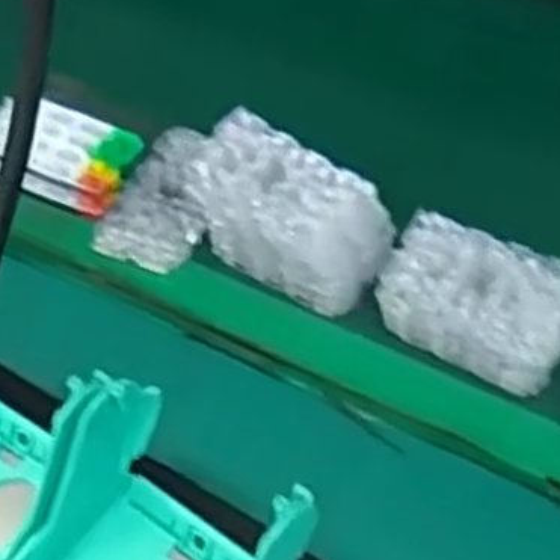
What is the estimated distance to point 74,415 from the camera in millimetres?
368

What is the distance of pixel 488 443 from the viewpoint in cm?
41.3

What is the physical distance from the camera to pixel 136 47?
69.1 centimetres

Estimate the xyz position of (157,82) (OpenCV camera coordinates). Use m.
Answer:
(-0.072, -0.114, 0.697)

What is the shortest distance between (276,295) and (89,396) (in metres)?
0.11

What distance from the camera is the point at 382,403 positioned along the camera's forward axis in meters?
0.43

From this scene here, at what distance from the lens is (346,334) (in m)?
0.45

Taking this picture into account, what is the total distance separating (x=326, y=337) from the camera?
0.45 m

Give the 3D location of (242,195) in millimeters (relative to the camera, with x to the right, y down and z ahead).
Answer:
(-14, -30, 427)

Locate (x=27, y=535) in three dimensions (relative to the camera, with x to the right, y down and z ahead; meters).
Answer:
(-0.084, 0.084, 0.379)

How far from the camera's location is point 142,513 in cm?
40.3

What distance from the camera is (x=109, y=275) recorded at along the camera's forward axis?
0.47 metres

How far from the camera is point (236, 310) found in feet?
1.49
